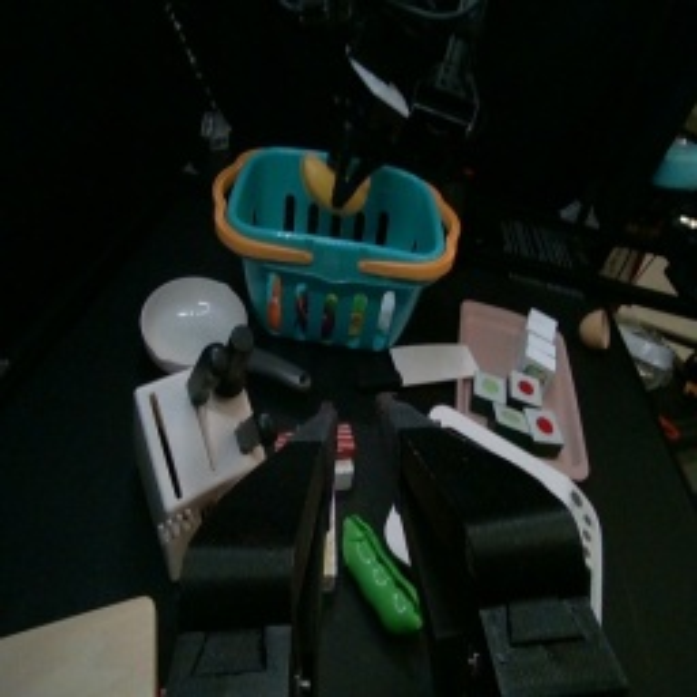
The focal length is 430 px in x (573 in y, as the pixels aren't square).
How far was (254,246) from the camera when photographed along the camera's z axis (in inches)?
15.29

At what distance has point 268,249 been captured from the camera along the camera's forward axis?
1.277 feet

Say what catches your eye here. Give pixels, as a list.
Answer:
- basket (333, 254)
- green pod (377, 581)

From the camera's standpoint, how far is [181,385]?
26.7 centimetres
